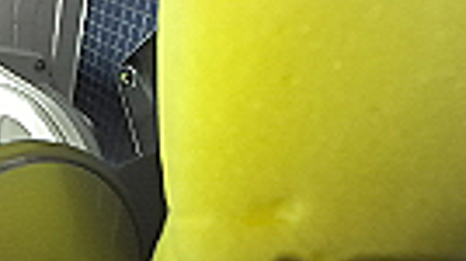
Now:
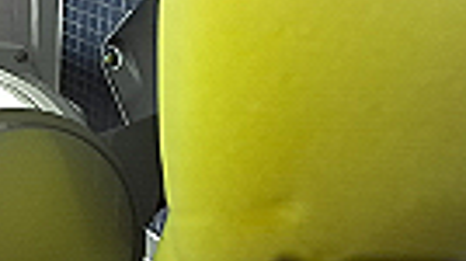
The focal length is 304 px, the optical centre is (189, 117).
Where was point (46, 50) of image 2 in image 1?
[64, 61]
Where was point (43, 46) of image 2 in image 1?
[61, 58]
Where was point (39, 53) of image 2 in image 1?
[57, 64]
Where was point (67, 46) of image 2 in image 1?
[86, 60]
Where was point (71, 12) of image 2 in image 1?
[91, 26]
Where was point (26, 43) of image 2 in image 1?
[46, 54]
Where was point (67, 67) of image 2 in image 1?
[82, 79]
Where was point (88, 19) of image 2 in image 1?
[109, 36]
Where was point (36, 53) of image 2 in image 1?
[54, 64]
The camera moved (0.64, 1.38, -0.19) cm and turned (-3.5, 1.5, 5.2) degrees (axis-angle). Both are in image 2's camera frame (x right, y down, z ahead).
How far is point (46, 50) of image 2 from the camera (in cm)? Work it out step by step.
Same point in image 1: (64, 61)
Lens distortion: small
Corrected for the turn = (64, 61) rotated by (3.5, -1.5, -5.2) degrees = (47, 53)
Disparity in y = 53 - 50 = 3 px, too small to triangulate
Estimated depth ~ 116.1 cm
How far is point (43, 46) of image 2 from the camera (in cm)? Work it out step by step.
Same point in image 1: (61, 58)
Lens distortion: small
Corrected for the turn = (61, 58) rotated by (3.5, -1.5, -5.2) degrees = (44, 50)
Disparity in y = 50 - 46 = 4 px, too small to triangulate
Estimated depth ~ 114.5 cm
